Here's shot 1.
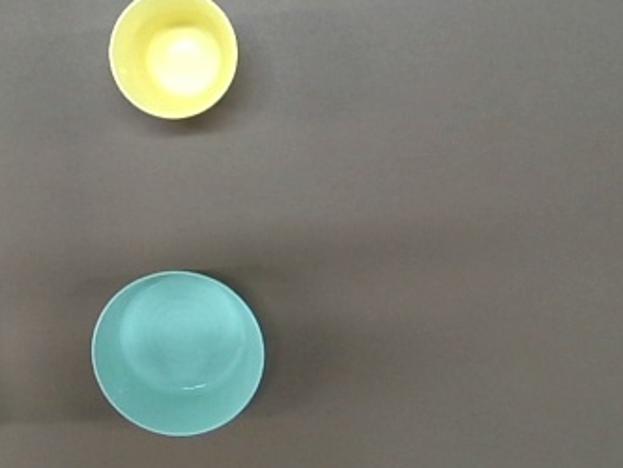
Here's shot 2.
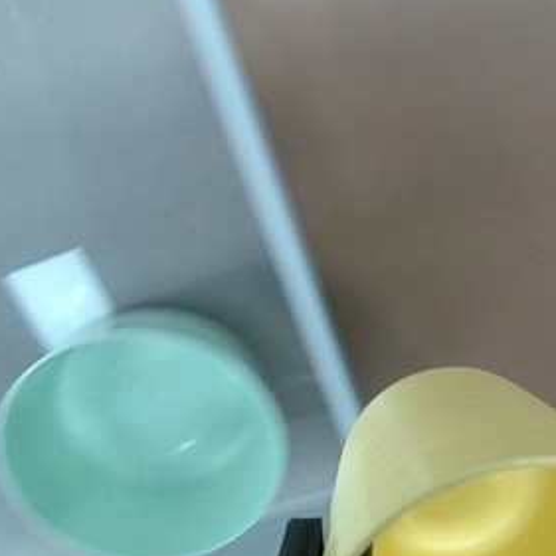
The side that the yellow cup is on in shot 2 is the right.
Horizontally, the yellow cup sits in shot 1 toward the left.
